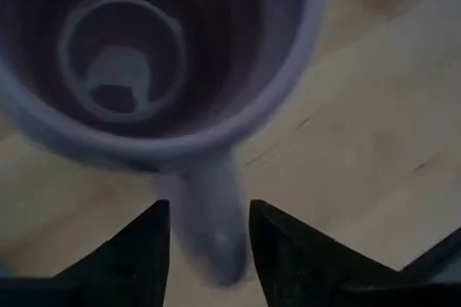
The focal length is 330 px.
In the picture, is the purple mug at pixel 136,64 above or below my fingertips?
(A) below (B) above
(B)
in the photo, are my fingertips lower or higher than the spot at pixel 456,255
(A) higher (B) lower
(A)
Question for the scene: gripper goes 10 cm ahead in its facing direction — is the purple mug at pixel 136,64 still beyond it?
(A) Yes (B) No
(B)
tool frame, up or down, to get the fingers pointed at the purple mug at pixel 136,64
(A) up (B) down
(A)
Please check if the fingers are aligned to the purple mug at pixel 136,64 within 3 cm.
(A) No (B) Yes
(A)
